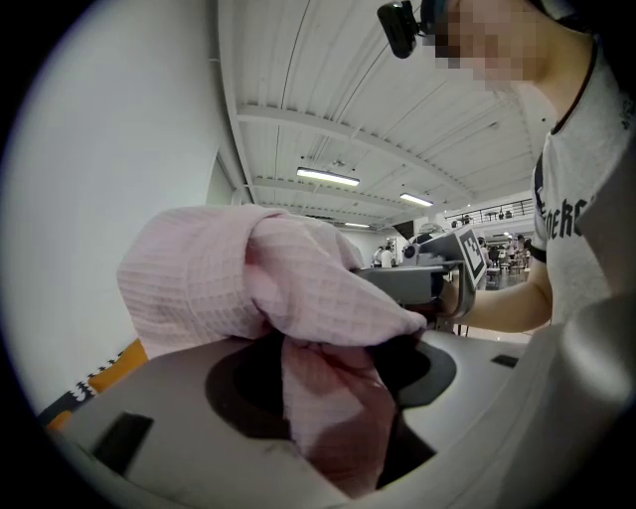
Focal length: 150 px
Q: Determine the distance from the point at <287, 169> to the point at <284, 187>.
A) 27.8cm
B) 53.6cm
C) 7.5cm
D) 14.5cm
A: B
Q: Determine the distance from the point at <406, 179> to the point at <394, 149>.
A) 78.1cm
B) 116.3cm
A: B
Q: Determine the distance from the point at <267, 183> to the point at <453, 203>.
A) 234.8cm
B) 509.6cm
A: B
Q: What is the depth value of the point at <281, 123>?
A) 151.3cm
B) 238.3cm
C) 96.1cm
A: A
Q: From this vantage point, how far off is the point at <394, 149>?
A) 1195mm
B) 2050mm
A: B
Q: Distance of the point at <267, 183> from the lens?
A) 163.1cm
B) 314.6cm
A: B
